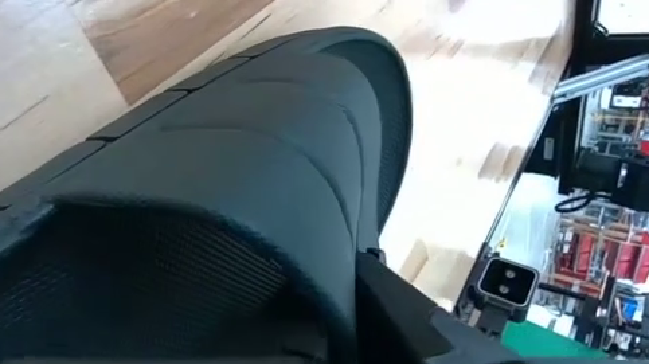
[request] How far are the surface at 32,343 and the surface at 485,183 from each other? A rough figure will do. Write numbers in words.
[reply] thirty-nine centimetres
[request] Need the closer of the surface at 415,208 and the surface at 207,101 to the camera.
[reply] the surface at 207,101
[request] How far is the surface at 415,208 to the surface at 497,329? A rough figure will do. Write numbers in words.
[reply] eighteen centimetres
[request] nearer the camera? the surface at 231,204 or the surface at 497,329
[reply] the surface at 231,204
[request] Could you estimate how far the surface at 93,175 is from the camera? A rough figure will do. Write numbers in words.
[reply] eight centimetres
